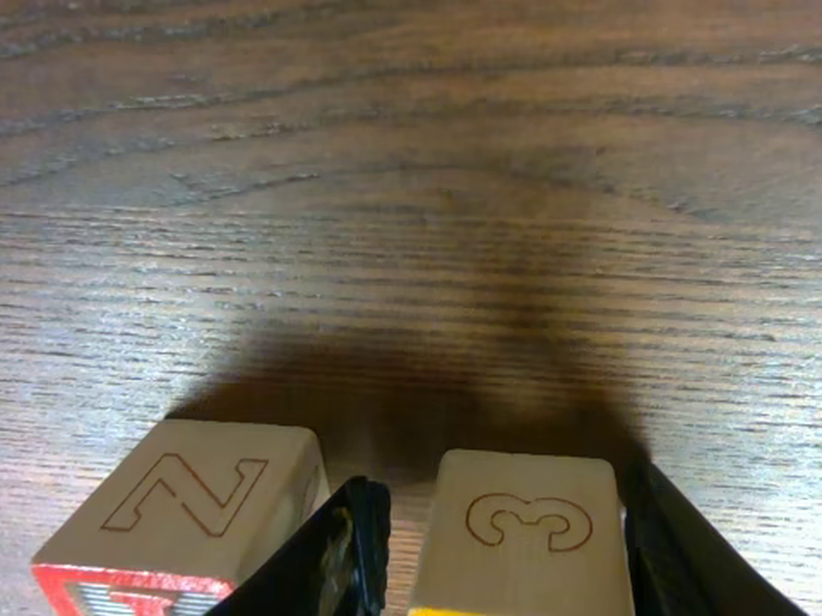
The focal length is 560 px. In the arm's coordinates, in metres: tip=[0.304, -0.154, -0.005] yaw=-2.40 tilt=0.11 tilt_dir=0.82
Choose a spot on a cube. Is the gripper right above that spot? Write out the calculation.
Cube: at (526, 548)
Where the gripper would land: (485, 478)
Gap right in the image ≈ 0.008 m
Gap up in the image ≈ 0.007 m (as if seen from straight overhead; perspective puts the point's pixel below the landing spot)
Image right, in the arm's axes = (cos(yaw), sin(yaw)) = (cos(-2.40), sin(-2.40)) = (-0.737, -0.675)
Image up, in the arm's axes = (-sin(yaw), cos(yaw)) = (0.675, -0.737)
Move = gap right × image right + gap up × image up = 0.008 × (-0.737, -0.675) + 0.007 × (0.675, -0.737) = (-0.001, -0.011) m
Target = tip + move = (0.304, -0.154) + (-0.001, -0.011) = (0.303, -0.165) m
Distance to move = √((-0.001)² + (-0.011)²) = 0.011 m
Lined up (within 0.02 m)? 0.011 < 0.02, so yes
